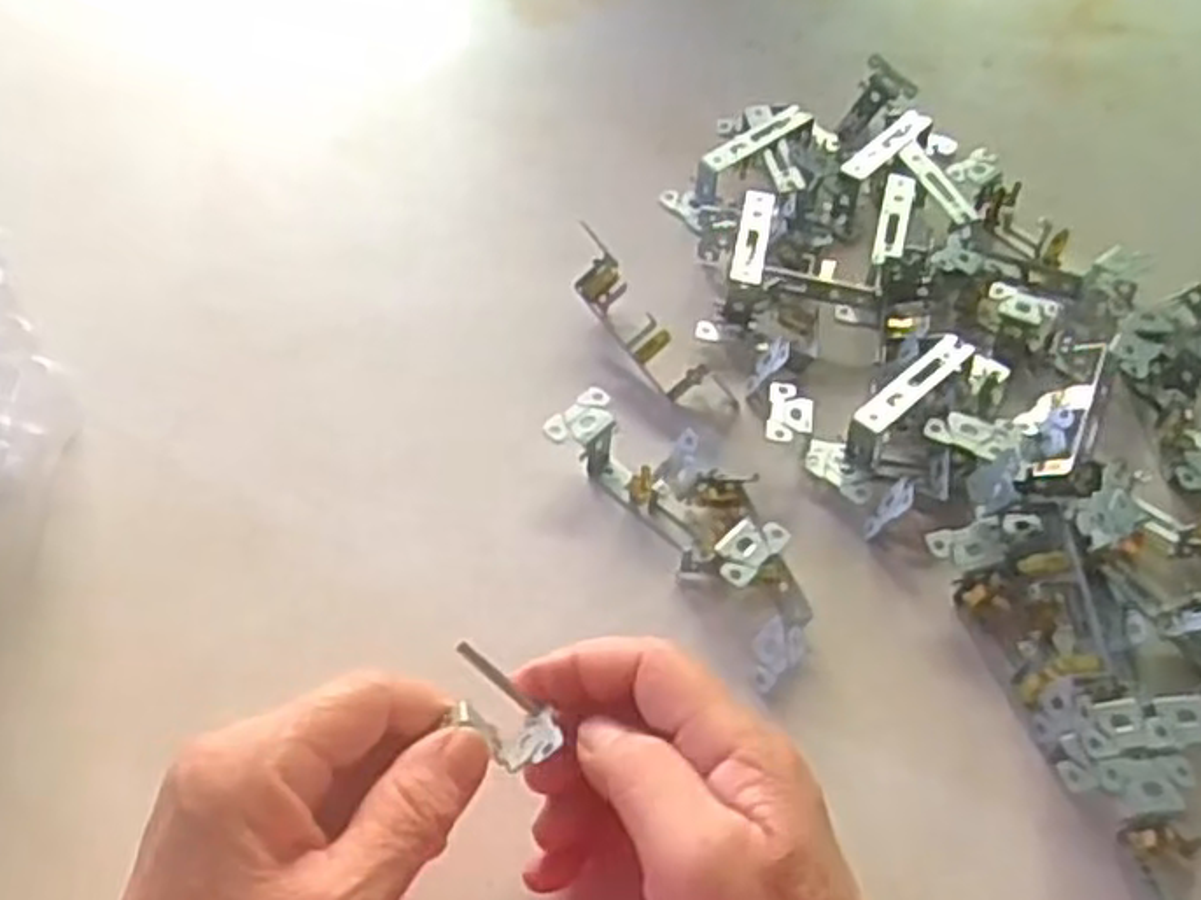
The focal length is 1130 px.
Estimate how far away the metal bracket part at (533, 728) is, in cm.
35.2
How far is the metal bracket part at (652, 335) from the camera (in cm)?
51.4
